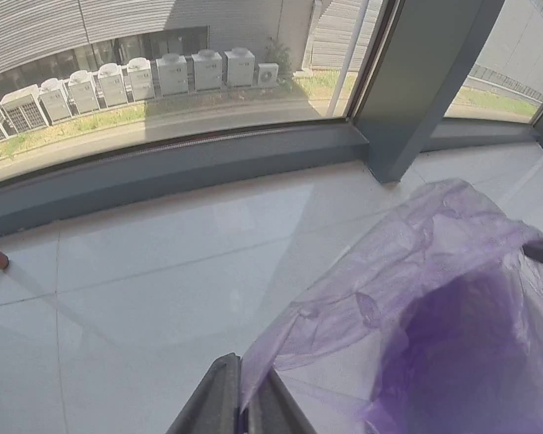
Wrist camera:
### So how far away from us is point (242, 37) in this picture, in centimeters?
The depth is 35.4 centimeters.

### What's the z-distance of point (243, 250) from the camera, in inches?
Close to 15.8 inches.

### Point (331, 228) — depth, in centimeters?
Roughly 46.0 centimeters.

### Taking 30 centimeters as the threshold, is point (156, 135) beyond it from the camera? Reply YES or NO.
YES.

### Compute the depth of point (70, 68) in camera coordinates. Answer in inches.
The camera is 10.7 inches from point (70, 68).

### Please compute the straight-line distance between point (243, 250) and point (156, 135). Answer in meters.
Estimated: 0.261 meters.

